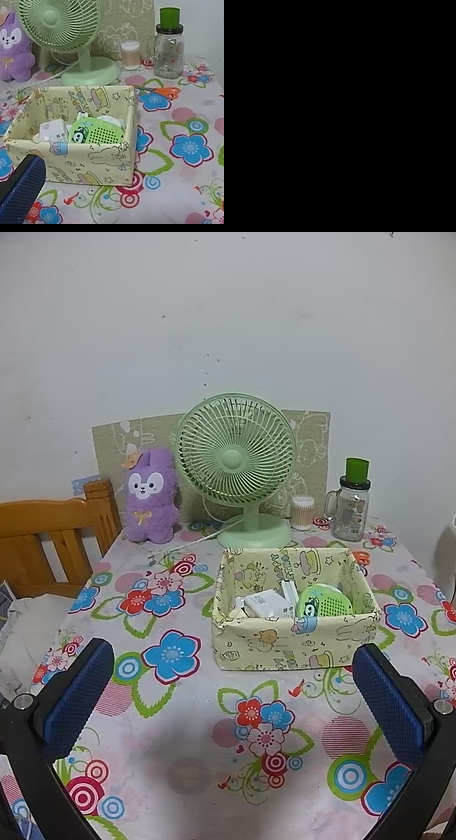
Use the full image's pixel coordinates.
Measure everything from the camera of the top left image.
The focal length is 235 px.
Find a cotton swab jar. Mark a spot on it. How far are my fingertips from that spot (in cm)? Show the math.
Where the fingertips would meet: at (143, 155), depth ≈ 12.9 cm
Cotton swab jar: at (131, 55), depth ≈ 67.7 cm
Forward = object depth - fingertip depth = 67.7 - 12.9 = 54.8 cm
Right of the fingertips ≈ -3.3 cm
Down from the fingertips ≈ -13.9 cm
Total distance = sqrt(forward^2 + right^2 + down^2) = sqrt(54.8^2 + (-3.3)^2 + (-13.9)^2) = 56.6 cm
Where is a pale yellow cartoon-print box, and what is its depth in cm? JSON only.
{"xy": [72, 164], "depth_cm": 32.0}
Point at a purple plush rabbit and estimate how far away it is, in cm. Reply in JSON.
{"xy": [15, 48], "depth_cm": 62.4}
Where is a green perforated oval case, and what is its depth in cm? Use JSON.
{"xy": [98, 131], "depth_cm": 36.5}
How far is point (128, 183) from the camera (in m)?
0.34
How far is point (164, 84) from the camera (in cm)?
61.6
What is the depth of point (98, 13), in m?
0.48
